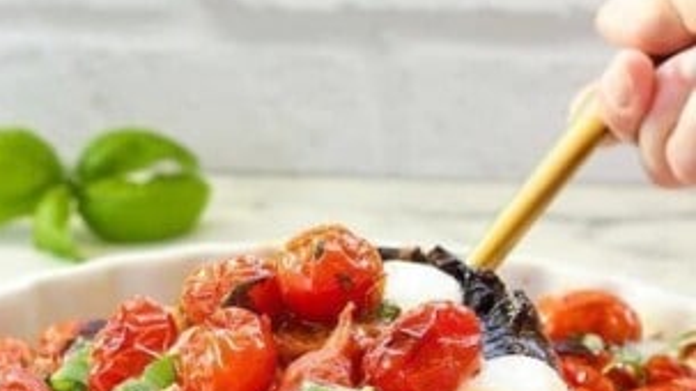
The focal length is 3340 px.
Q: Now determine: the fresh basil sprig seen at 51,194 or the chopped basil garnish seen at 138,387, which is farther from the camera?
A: The fresh basil sprig
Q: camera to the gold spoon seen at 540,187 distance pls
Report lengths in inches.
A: Approximately 31 inches
